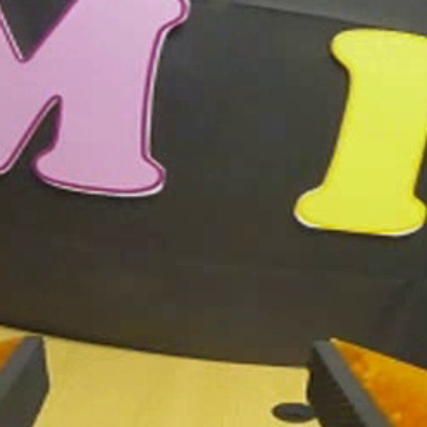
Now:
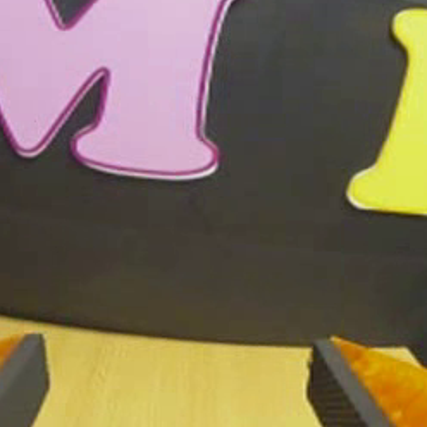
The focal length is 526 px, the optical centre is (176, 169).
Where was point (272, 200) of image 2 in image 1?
[224, 218]
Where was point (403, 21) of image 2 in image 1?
[344, 42]
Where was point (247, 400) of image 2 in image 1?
[197, 412]
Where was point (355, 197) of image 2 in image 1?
[304, 216]
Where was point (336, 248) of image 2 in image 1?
[293, 267]
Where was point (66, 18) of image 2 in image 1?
[24, 52]
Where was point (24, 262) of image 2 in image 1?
[0, 272]
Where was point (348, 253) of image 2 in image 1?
[306, 272]
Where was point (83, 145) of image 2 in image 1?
[43, 165]
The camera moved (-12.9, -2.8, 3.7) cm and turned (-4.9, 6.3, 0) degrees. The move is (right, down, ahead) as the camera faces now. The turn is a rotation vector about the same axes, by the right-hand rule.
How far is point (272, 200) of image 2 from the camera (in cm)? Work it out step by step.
Match in image 1: (224, 218)
Lens distortion: too large to triangulate
Depth ≈ 60.9 cm
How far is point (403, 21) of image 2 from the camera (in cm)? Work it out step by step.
Match in image 1: (344, 42)
Lens distortion: too large to triangulate
Depth ≈ 54.0 cm
